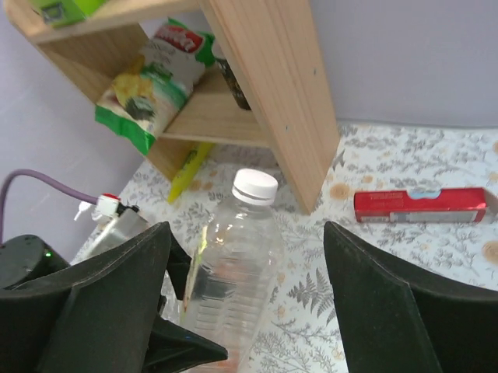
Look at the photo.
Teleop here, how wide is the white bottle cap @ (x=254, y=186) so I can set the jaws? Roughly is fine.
0.04 m.
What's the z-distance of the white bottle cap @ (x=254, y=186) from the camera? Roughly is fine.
0.27 m.
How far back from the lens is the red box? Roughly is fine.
0.45 m.
